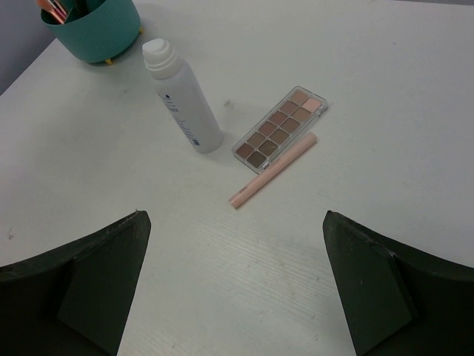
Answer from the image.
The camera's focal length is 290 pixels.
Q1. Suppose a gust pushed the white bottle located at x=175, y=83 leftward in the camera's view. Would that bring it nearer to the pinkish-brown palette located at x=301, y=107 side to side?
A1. no

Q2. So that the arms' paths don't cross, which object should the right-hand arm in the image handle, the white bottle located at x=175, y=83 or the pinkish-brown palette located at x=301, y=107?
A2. the pinkish-brown palette

